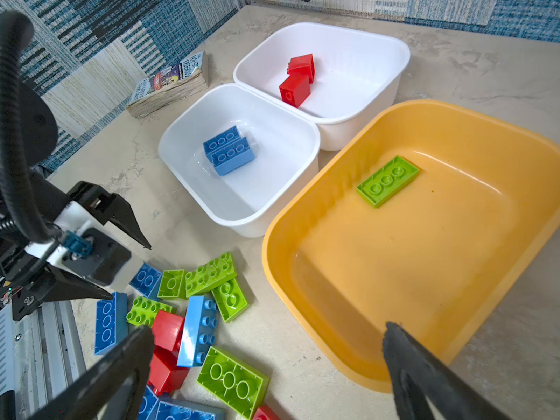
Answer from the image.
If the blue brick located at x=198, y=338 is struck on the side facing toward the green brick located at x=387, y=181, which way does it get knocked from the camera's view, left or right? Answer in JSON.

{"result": "left"}

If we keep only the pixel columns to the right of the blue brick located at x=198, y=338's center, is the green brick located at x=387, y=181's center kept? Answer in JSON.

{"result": "yes"}

